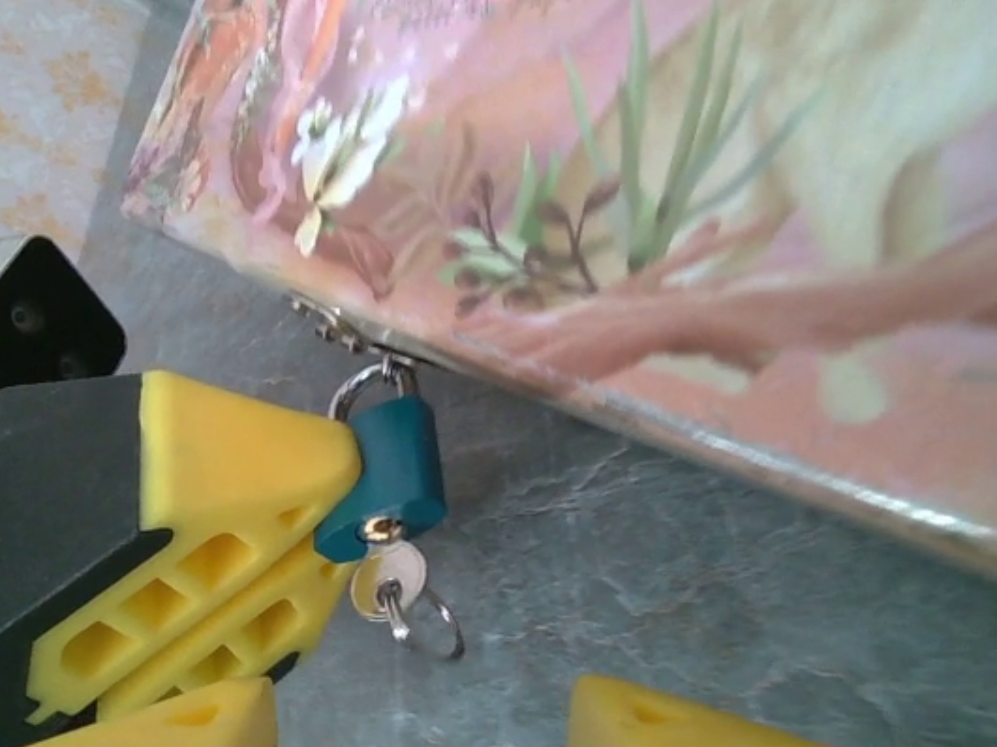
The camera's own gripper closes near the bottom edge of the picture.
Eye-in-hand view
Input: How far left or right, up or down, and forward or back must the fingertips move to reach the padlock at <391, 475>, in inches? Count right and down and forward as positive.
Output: [-0.2, -0.5, +1.6]
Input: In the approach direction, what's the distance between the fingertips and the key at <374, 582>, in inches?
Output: 1.6
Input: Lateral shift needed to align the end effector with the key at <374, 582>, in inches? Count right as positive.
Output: -0.3
